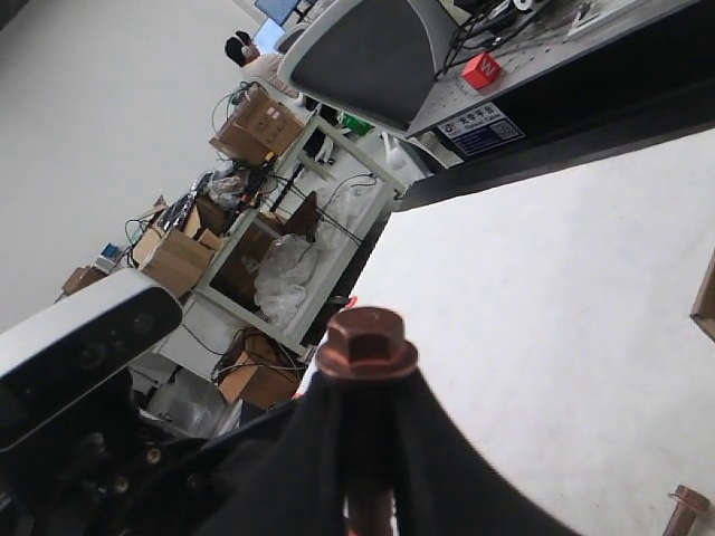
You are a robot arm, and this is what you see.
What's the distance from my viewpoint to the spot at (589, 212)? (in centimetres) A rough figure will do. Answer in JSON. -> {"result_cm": 51}
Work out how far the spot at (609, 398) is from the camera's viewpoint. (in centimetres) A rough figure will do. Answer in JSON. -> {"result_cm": 36}
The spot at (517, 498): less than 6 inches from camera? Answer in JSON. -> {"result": true}
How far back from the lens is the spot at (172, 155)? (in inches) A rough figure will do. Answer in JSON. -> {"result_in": 161}
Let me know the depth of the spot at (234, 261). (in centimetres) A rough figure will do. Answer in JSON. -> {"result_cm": 311}
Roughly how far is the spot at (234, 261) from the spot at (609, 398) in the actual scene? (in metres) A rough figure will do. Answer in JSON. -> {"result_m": 2.89}
